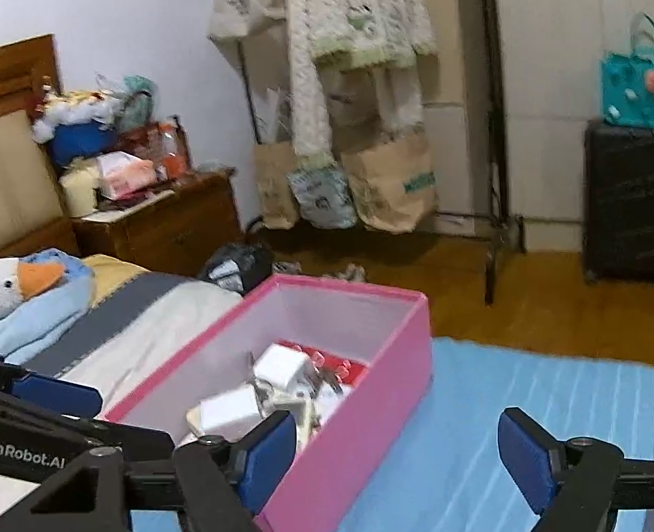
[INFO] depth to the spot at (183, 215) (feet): 4.3
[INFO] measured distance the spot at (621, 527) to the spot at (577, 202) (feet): 5.0
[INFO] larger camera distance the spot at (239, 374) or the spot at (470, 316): spot at (470, 316)
